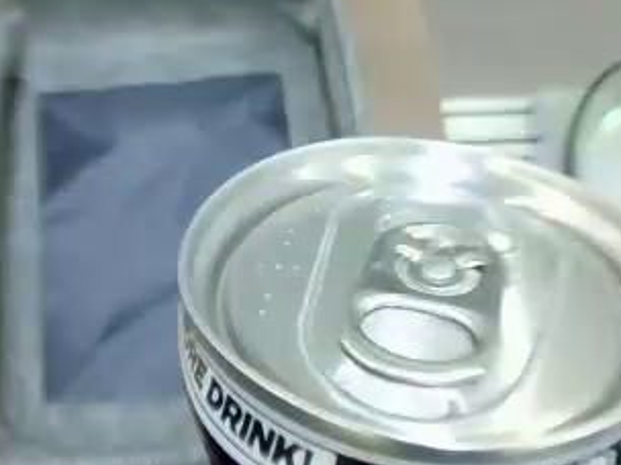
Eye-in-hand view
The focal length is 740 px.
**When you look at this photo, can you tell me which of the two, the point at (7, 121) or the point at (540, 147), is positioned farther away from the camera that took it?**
The point at (540, 147).

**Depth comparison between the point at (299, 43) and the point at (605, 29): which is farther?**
The point at (605, 29).

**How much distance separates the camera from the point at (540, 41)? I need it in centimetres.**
160 centimeters.

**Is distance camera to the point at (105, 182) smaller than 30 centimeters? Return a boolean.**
False

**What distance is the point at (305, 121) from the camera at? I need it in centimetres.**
47 centimeters.

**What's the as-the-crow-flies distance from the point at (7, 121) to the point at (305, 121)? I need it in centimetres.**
19 centimeters.

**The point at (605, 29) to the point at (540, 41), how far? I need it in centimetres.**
19 centimeters.

